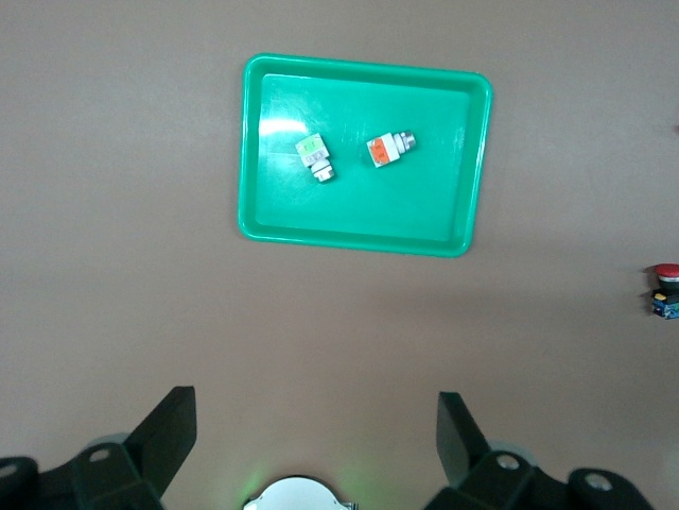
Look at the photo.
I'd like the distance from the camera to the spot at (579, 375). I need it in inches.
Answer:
26.0 inches
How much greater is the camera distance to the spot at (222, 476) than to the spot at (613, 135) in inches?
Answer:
4.4 inches
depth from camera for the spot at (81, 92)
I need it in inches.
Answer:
22.5 inches
